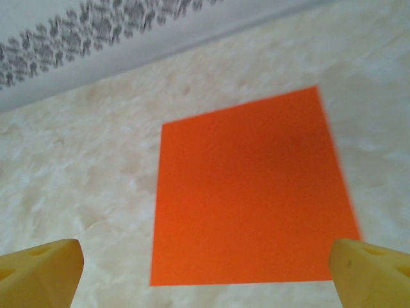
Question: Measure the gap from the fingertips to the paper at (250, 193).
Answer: 166mm.

